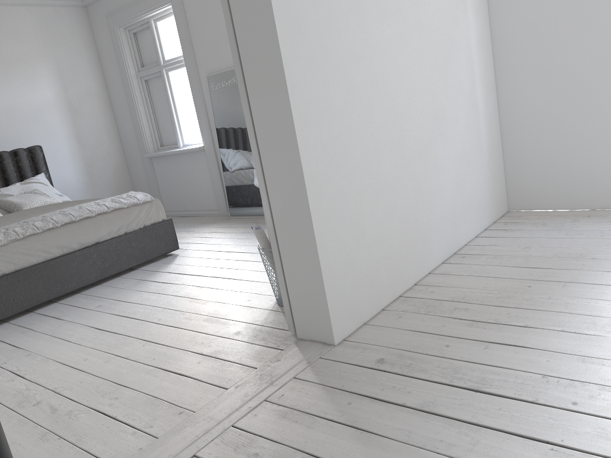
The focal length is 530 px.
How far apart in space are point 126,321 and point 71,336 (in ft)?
1.05

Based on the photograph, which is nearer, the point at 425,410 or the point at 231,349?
the point at 425,410

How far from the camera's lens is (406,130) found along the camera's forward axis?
112 inches

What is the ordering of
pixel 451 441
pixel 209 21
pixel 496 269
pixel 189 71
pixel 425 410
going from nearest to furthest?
1. pixel 451 441
2. pixel 425 410
3. pixel 496 269
4. pixel 209 21
5. pixel 189 71

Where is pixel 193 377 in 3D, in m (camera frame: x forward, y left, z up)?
(2.32, 0.49, -0.66)

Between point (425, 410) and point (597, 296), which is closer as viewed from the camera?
point (425, 410)

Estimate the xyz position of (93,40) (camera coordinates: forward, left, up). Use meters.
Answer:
(6.74, 2.69, 2.38)

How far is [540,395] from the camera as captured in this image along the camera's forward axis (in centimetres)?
174

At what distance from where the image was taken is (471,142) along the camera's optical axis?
11.5 ft

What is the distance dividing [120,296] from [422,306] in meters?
2.19

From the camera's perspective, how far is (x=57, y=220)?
392 centimetres

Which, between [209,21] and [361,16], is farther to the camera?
[209,21]

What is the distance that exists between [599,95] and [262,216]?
10.7ft

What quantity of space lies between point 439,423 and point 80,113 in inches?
245

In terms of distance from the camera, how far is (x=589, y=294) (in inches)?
94.2

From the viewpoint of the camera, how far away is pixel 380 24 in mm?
2641

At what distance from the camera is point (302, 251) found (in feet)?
7.64

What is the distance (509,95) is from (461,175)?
87 cm

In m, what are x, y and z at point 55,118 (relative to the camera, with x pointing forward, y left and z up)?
(6.37, 3.01, 1.30)

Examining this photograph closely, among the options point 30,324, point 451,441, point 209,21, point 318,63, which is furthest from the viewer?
point 209,21

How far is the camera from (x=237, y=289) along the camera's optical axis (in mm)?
3396

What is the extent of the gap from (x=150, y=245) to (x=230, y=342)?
6.91ft

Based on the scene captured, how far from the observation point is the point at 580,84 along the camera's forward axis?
138 inches
